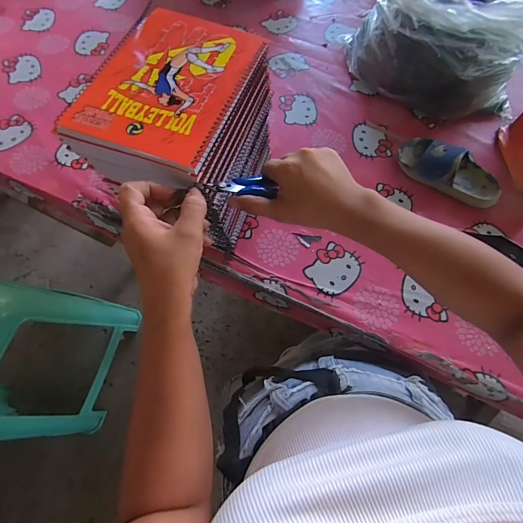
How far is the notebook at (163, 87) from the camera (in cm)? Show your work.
Opposite edges: (56, 124), (267, 124)
Physical size ≈ 22.8 cm
Apparent size = 267 - 56 = 211 px
Focal length ≈ 320 px
Depth = focal length * physical size / apparent size = 320 * 22.8 / 211 = 34.6 cm
